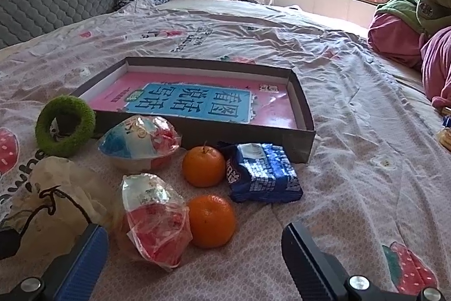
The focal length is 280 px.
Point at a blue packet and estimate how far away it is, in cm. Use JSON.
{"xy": [262, 174], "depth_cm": 21.5}
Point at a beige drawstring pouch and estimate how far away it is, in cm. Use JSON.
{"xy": [55, 194], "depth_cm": 16.7}
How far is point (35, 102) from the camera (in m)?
0.393
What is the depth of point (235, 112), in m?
0.357
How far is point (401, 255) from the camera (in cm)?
17.6
